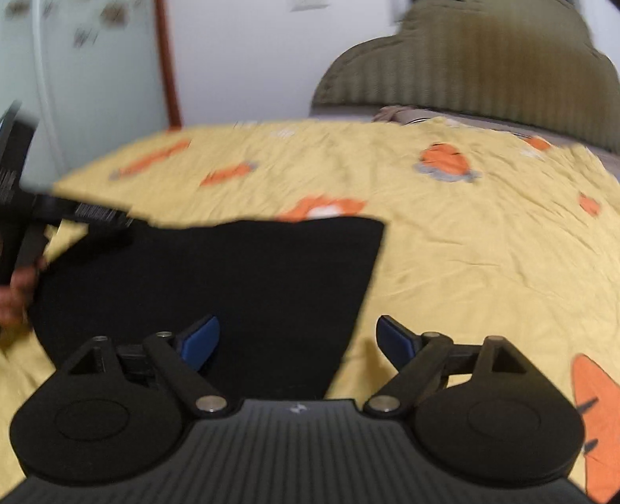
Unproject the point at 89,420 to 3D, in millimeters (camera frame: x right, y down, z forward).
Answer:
(-45, 35, 41)

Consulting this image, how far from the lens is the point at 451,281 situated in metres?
0.199

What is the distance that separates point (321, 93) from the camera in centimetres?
117.0

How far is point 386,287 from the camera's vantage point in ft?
0.658

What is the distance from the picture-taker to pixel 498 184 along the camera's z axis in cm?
33.2

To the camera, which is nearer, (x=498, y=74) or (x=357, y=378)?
(x=357, y=378)

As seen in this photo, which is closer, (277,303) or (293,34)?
(277,303)

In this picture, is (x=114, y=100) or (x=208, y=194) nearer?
(x=208, y=194)

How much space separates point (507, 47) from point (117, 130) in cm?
182.6

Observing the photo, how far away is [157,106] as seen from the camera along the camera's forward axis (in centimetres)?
131.0

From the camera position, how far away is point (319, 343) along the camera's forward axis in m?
0.159

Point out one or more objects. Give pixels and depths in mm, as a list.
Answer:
- pants [213,281]: 205 mm

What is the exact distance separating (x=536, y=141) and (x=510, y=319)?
70.5 cm

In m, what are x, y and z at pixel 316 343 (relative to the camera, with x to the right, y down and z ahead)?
(0.004, 0.050, 0.159)

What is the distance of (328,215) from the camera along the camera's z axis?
0.919 ft

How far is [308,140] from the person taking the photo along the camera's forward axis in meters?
0.508

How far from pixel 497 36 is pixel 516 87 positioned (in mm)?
251

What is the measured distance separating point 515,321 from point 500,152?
43.4cm
